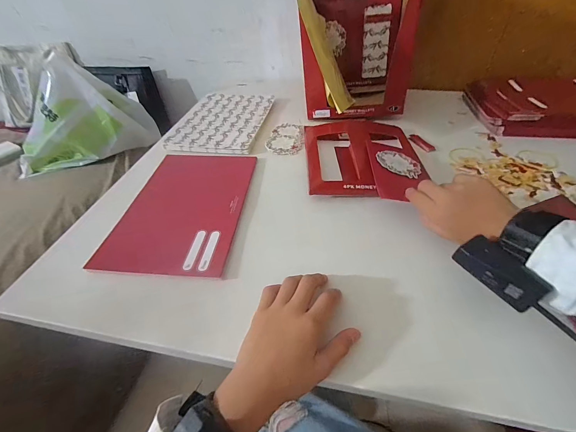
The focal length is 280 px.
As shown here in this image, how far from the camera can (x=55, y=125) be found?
643 mm

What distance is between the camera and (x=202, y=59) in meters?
0.817

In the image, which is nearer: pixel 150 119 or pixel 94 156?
pixel 94 156

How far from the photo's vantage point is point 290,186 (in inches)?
17.33

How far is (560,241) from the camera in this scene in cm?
23.7

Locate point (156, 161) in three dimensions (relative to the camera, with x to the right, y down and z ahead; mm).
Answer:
(-240, -100, 505)

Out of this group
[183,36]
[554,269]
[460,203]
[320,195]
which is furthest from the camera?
[183,36]

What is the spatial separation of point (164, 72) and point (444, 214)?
35.20 inches

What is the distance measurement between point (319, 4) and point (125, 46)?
60.3 centimetres

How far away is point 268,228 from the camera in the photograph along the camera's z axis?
37.9cm

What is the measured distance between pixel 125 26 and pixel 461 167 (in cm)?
95.8

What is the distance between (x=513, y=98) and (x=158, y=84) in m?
0.947

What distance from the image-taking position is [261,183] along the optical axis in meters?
0.455

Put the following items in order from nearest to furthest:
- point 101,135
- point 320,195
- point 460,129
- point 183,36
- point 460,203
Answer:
point 460,203, point 320,195, point 460,129, point 101,135, point 183,36

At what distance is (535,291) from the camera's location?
236 millimetres

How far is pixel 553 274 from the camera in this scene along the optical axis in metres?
0.233

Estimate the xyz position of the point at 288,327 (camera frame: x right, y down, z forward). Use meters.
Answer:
(0.000, 0.099, 0.246)

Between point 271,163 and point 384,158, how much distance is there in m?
0.193

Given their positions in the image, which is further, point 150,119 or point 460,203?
point 150,119

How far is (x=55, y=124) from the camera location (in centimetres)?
64.2

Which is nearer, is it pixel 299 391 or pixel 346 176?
pixel 299 391

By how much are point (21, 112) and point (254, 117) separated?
84.5 centimetres

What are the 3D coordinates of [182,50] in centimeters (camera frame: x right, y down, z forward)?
(-31.1, -48.8, 81.0)
